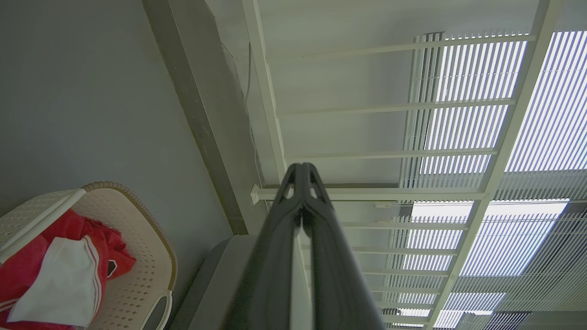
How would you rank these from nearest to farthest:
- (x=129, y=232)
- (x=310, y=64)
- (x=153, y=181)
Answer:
(x=129, y=232) < (x=153, y=181) < (x=310, y=64)

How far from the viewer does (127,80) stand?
20.28 inches

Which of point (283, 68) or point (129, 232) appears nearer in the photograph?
point (129, 232)

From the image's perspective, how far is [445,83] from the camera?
2.616 ft

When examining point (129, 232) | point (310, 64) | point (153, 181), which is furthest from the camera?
point (310, 64)

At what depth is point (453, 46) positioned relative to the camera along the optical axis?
0.752 m

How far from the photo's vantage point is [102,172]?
1.482 ft

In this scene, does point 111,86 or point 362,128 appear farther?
point 362,128

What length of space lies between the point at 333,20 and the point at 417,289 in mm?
1494

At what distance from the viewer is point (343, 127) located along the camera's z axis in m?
1.024

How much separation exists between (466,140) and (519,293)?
1.401m

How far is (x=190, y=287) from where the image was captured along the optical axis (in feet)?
2.278

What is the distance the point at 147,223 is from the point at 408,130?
893mm

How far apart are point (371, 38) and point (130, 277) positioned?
3.310 ft

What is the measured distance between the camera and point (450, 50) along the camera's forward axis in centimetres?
75.9

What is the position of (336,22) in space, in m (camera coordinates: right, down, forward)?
(0.158, -0.486, 0.795)

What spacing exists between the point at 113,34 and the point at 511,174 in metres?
1.555

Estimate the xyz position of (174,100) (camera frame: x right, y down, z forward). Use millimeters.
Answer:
(-356, -173, 670)

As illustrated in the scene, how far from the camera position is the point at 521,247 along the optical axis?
118.2 centimetres

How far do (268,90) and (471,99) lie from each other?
734 millimetres

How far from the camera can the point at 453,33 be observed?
2.490 ft

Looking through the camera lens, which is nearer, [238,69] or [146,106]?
[146,106]

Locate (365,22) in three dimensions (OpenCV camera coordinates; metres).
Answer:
(0.261, -0.482, 0.790)
